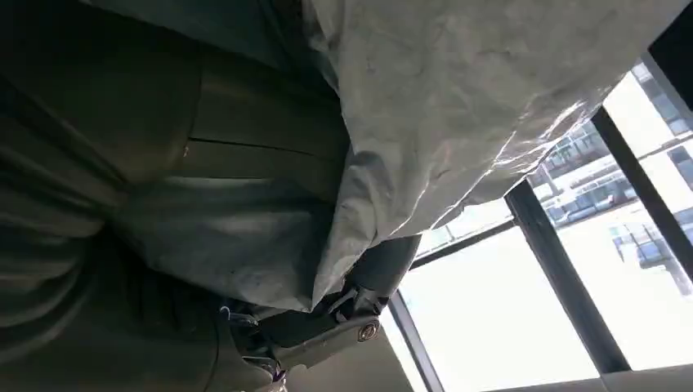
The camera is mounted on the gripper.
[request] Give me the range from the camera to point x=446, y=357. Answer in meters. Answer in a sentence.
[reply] The depth of point x=446, y=357 is 2.550 m.
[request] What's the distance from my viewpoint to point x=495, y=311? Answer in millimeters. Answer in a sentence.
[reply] The camera sees point x=495, y=311 at a depth of 2331 mm.
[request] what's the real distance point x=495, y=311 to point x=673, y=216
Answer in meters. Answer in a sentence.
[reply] The vector from point x=495, y=311 to point x=673, y=216 has a length of 1.097 m.
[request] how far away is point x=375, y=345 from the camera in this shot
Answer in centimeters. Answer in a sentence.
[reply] The distance from the camera to point x=375, y=345 is 260.1 cm.
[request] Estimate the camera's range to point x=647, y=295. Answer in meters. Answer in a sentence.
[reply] Point x=647, y=295 appears at a camera distance of 1.902 m.
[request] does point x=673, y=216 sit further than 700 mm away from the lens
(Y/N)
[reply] Y
